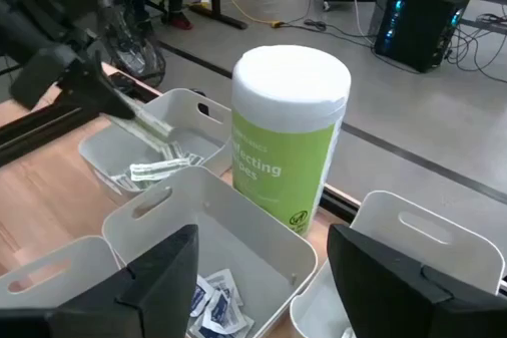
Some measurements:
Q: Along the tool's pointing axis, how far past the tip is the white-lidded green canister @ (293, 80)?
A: Approx. 7.6 inches.
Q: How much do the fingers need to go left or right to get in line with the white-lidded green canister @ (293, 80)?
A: Maybe 1.4 inches right.
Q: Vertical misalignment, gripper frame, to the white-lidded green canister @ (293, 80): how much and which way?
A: Target offset 1.5 inches up.
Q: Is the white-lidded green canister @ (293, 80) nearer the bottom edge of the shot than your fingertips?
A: No.
